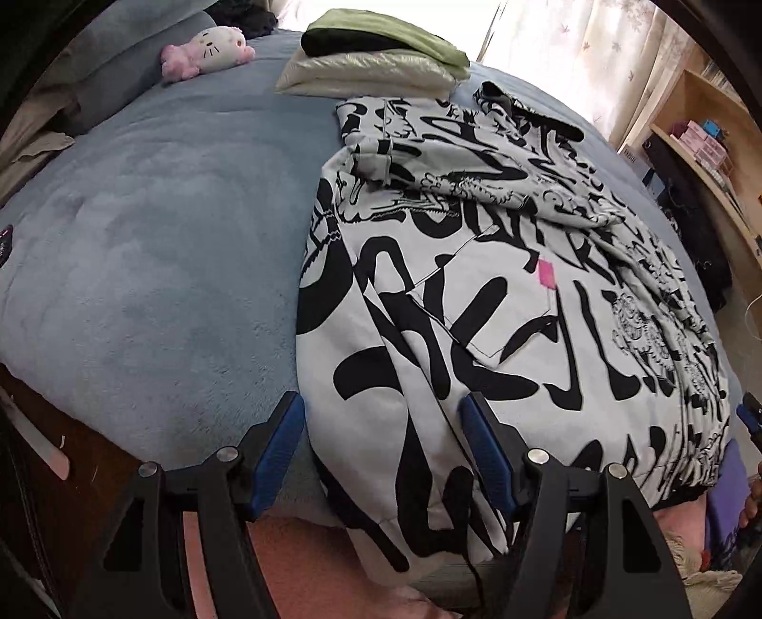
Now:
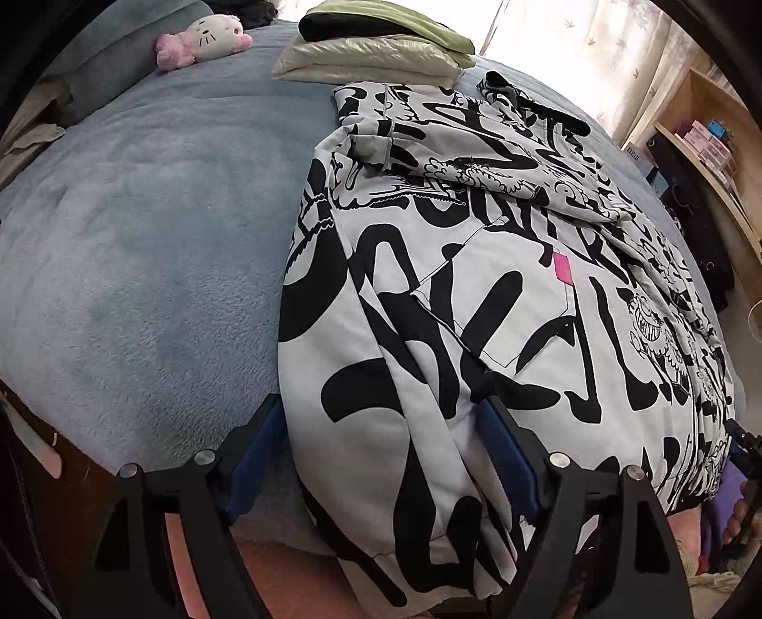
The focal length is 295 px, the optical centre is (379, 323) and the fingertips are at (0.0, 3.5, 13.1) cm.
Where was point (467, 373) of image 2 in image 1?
[456, 361]
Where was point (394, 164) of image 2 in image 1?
[393, 179]
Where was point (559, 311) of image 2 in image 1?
[541, 312]
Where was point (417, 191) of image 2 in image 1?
[414, 205]
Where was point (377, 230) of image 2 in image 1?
[378, 242]
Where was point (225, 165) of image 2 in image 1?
[239, 180]
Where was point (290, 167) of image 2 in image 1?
[300, 182]
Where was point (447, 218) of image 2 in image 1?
[441, 229]
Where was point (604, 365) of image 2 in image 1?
[585, 360]
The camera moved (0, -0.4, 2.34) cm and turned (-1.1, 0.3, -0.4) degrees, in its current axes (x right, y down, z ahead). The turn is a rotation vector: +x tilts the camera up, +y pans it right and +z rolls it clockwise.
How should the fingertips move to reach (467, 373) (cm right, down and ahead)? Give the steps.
Same point in image 1: (456, 361)
Lens distortion: too large to triangulate
Estimated depth ~ 11.9 cm
Right of the camera ~ 3.7 cm
Down from the camera ~ 2.1 cm
From the fingertips = (right, down, depth) - fingertips = (3.7, 2.1, 11.9) - (0.0, 3.5, 13.1) = (3.7, -1.4, -1.2) cm
Between the fingers? maybe
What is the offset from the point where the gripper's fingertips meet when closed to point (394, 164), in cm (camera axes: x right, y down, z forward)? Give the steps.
Same point in image 1: (393, 179)
Lens distortion: too large to triangulate
Estimated depth ~ 19.8 cm
Right of the camera ~ 1.1 cm
Down from the camera ~ -12.0 cm
From the fingertips = (right, down, depth) - fingertips = (1.1, -12.0, 19.8) - (0.0, 3.5, 13.1) = (1.1, -15.5, 6.7) cm
Between the fingers? no
